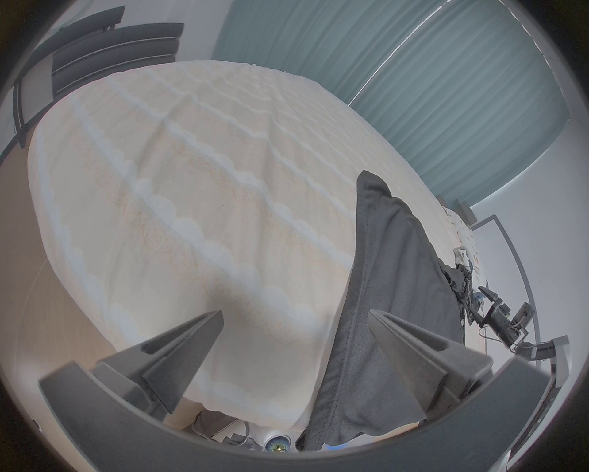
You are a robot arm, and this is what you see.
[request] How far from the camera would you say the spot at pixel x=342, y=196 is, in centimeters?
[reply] I'd say 22.7 cm.
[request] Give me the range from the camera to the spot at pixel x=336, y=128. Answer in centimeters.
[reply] 38.8 cm or so.
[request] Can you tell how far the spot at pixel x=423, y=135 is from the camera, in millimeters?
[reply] I'd estimate 1053 mm.
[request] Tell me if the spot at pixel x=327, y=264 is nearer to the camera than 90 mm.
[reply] No
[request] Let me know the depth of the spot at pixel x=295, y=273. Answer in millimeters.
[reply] I'd estimate 133 mm.
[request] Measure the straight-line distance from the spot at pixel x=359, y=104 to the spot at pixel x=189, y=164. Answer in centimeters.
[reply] Somewhere around 163.8 cm.
